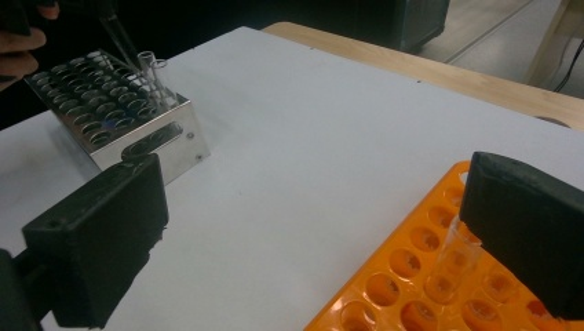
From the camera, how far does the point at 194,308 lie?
22.4 cm

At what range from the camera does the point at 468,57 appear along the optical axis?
1769mm

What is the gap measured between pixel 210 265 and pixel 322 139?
0.180 meters

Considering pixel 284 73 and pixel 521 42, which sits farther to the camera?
pixel 521 42

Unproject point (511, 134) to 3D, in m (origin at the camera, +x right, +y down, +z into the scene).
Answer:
(0.231, -0.032, 0.313)

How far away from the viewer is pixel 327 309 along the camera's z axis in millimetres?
166

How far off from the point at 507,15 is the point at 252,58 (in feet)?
8.040

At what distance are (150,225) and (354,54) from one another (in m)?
0.516

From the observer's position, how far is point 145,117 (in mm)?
283

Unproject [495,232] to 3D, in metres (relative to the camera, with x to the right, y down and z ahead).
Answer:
(0.052, 0.017, 0.076)

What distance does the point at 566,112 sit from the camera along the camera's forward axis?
0.358 m

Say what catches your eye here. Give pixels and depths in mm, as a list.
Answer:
- orange rack (405, 290): 168 mm

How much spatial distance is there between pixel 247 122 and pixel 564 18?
140.6 centimetres

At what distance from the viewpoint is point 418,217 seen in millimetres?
201

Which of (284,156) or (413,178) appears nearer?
(413,178)

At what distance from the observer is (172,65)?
0.532 meters

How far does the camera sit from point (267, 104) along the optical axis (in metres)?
0.409

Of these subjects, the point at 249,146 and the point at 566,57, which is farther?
the point at 566,57
